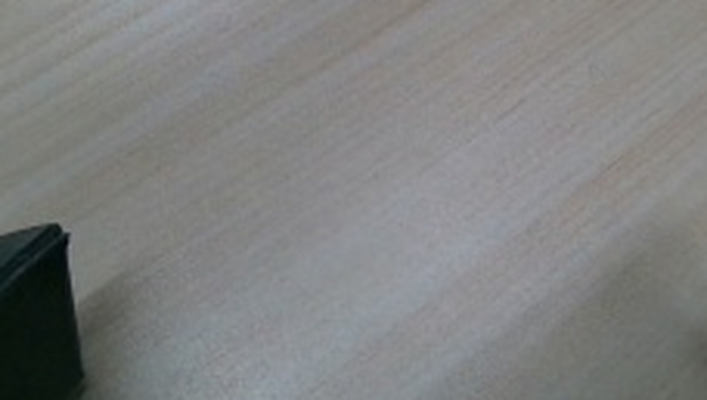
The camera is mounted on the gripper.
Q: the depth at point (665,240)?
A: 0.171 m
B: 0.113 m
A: B: 0.113 m
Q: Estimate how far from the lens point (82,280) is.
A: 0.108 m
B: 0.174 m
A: A: 0.108 m
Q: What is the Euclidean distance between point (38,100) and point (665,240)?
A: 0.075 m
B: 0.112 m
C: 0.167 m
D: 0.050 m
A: B: 0.112 m
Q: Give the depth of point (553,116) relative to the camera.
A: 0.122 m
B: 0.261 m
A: A: 0.122 m
